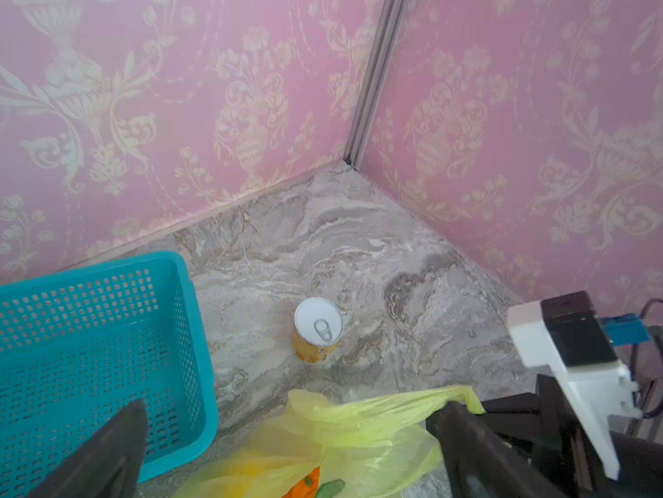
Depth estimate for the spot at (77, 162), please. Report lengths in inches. Roughly 17.5in
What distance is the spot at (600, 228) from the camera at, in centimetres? Roughly 61.0cm
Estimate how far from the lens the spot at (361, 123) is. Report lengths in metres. Roughly 0.848m
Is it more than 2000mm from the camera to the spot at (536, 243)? No
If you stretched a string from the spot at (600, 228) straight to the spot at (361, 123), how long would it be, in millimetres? Roughly 519mm
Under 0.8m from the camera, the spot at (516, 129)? Yes
